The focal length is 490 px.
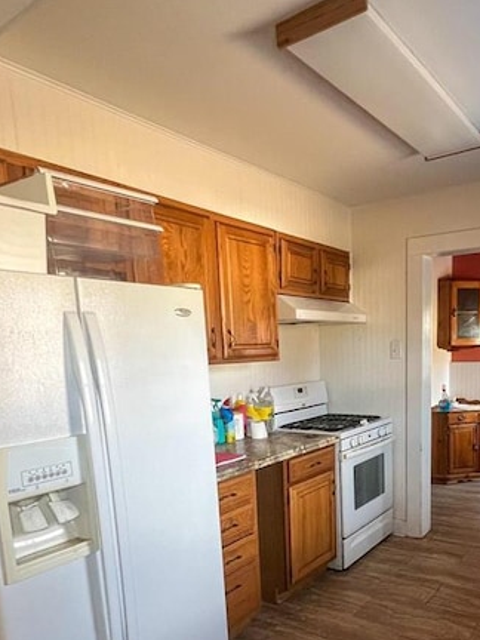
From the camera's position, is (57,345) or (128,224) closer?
(57,345)

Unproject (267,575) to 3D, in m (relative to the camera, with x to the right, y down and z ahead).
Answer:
(0.15, 1.47, 2.58)

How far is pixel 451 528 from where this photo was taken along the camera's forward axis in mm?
3525

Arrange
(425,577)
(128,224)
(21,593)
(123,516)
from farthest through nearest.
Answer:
(425,577) → (128,224) → (123,516) → (21,593)

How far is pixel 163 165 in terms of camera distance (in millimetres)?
2818

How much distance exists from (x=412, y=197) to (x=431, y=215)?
0.21 m

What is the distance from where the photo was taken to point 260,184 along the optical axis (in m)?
3.36

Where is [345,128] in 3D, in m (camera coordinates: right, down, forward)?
(0.55, -0.90, 2.68)

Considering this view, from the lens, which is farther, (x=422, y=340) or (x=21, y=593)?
(x=422, y=340)

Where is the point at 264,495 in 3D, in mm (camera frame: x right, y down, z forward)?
(138, 1003, 2647)

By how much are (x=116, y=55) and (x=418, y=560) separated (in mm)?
3137

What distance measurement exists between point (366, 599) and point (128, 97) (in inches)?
110

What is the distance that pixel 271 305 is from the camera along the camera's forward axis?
316 cm

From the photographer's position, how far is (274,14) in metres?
1.90

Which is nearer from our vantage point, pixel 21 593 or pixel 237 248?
pixel 21 593

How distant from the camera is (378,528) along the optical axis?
3278mm

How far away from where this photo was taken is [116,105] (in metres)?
2.60

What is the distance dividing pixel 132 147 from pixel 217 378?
127 centimetres

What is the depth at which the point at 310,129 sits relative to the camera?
2.73 meters

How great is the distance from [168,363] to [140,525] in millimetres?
588

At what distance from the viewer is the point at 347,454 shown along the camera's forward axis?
300 centimetres

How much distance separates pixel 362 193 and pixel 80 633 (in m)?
3.21

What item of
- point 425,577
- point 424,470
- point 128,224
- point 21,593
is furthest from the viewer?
point 424,470
